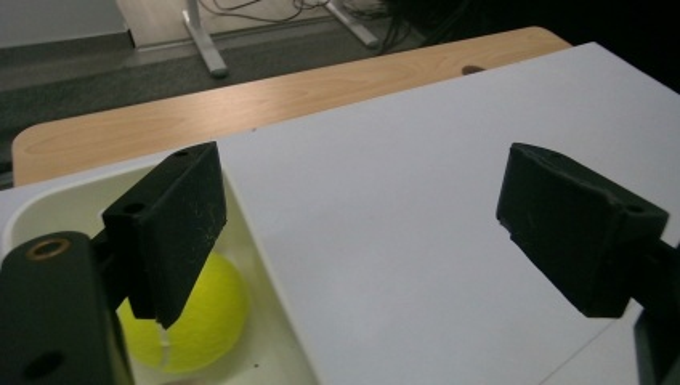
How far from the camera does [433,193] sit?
0.326 metres

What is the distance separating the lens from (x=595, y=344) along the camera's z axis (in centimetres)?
25.6

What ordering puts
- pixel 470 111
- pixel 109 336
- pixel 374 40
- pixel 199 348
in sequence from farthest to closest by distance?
pixel 374 40 → pixel 470 111 → pixel 199 348 → pixel 109 336

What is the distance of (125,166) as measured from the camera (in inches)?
12.04

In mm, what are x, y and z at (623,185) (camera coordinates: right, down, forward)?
(304, -8, 371)

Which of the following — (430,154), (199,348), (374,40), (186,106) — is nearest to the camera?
(199,348)

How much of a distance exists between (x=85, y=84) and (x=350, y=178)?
4.894ft

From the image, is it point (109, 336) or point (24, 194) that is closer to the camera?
point (109, 336)

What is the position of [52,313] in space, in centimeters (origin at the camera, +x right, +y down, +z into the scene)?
(-4.2, 1.8, 5.1)

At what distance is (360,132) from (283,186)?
109mm

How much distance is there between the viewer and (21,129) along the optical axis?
1170mm

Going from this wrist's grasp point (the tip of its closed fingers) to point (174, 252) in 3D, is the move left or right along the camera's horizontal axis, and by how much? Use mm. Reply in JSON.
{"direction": "left", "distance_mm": 41}

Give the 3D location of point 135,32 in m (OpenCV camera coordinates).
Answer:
(-0.956, -0.748, 1.614)

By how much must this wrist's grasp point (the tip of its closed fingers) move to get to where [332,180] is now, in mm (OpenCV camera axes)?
(-11, -7, 212)

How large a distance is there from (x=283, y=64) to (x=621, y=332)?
160.1cm

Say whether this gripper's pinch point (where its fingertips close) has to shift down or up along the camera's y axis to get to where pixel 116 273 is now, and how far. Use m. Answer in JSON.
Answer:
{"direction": "down", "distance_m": 0.021}

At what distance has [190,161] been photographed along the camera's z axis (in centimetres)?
8.7

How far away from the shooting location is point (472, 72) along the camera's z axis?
51.5cm

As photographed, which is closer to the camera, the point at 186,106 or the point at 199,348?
the point at 199,348

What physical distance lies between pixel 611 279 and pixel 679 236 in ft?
1.245

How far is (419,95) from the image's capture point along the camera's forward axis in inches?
16.62

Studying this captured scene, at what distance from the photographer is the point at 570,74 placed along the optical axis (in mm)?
511

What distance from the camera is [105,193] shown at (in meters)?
0.185

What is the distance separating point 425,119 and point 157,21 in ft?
5.939

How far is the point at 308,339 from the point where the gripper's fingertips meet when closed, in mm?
162

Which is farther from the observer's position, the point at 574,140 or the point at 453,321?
the point at 574,140

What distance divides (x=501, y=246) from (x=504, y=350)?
0.088 m
